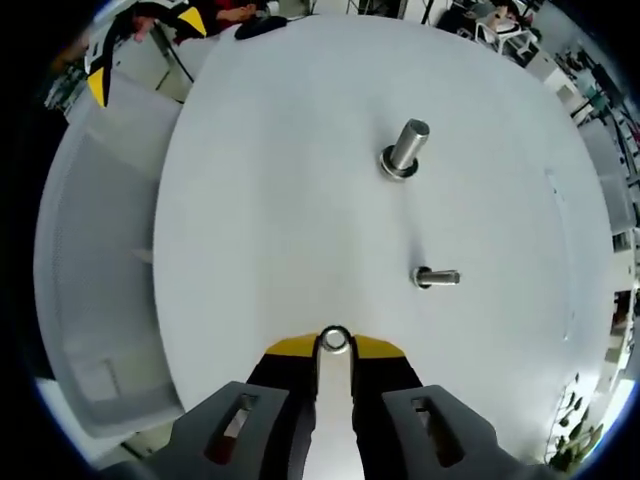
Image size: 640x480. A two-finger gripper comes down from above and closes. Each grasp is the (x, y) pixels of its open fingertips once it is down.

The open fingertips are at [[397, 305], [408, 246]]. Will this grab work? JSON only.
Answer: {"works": false, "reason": "misses"}

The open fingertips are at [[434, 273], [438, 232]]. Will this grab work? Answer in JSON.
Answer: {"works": false, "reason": "finger_hits_object"}

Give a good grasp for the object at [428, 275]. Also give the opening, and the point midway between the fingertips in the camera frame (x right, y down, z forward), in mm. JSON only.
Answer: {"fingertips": [[432, 300], [436, 257]], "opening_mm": 32, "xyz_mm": [80, 25, 142]}

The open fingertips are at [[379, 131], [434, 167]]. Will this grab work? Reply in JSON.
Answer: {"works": true}

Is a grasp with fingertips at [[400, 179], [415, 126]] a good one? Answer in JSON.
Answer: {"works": true}

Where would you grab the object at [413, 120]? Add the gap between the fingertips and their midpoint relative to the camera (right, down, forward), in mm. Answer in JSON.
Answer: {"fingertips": [[388, 131], [425, 168]], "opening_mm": 43, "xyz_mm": [64, -77, 150]}

